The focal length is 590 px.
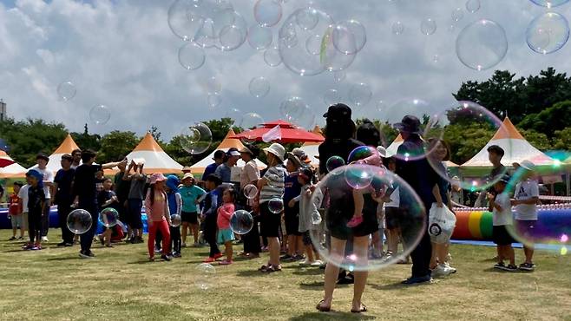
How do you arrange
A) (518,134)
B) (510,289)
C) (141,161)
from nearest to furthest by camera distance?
(510,289) → (141,161) → (518,134)

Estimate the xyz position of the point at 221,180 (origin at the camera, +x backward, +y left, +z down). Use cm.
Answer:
(-972, 105, 34)

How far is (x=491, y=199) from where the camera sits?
26.0 ft

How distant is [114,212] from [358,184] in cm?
559

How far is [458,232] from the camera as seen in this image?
37.5 ft

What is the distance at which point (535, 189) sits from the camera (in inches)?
298

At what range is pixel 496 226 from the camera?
7898 mm

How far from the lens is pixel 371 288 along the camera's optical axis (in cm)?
615

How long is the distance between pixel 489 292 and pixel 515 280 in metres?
0.95

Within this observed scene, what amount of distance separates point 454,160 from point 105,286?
24.6 metres

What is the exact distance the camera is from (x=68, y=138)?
2741cm

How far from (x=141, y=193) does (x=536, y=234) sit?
7.27 metres

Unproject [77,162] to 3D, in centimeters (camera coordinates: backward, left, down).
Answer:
(-1183, 417, 4)

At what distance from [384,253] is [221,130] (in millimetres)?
43802

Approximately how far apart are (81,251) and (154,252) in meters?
1.23

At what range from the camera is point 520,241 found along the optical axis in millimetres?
8320

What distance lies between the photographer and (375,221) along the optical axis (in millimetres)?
4848

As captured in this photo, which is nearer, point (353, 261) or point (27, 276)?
point (353, 261)

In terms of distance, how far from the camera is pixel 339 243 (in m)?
4.84

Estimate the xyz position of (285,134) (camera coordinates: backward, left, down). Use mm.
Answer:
(-12469, -9, -541)

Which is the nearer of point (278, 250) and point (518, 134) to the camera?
point (278, 250)

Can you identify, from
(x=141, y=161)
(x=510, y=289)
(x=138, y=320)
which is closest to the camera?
(x=138, y=320)
